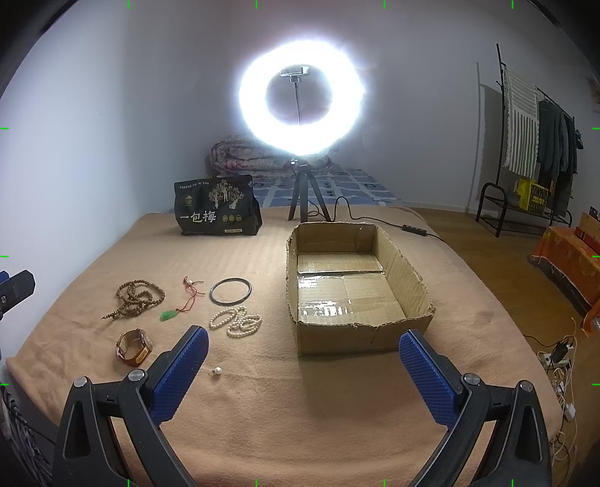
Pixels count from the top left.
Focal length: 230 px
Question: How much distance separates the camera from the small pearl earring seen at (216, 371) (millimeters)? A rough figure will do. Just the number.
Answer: 232

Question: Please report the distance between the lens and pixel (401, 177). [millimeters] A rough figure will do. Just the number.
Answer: 1724

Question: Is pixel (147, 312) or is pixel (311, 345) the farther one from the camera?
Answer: pixel (147, 312)

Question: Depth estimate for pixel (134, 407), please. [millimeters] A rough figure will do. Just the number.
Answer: 45

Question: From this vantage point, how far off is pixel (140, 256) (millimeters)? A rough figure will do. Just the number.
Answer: 478

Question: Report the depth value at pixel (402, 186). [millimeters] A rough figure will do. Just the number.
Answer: 1768

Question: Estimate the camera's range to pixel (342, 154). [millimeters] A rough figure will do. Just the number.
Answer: 1654

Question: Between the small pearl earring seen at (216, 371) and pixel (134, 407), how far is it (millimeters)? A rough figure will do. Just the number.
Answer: 211

